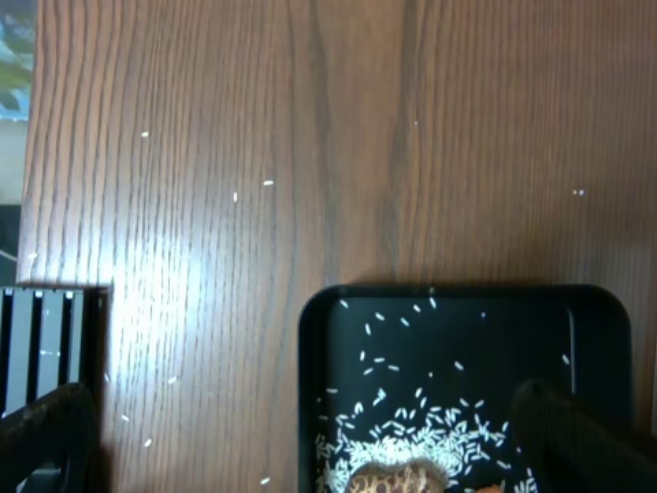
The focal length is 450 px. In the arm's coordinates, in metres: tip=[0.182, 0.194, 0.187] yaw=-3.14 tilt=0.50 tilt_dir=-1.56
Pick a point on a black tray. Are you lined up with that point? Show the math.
Black tray: at (500, 329)
Going straight down, the gripper lands at: (303, 318)
Offset right in the image: about 0.127 m
Offset up in the image: about -0.008 m
Image right, in the arm's axes = (cos(yaw), sin(yaw)) = (cos(-3.14), sin(-3.14)) = (-1.000, -0.002)
Image up, in the arm's axes = (-sin(yaw), cos(yaw)) = (0.002, -1.000)
Move = offset right * image right + offset up * image up = 0.127 * (-1.000, -0.002) + (-0.008) * (0.002, -1.000) = (-0.127, 0.008) m
New position = tip + move = (0.182, 0.194) + (-0.127, 0.008) = (0.055, 0.202) m
Distance to move = sqrt((-0.127)^2 + 0.008^2) = 0.127 m
Lined up (within 0.02 m)? 0.127 >= 0.02, so no
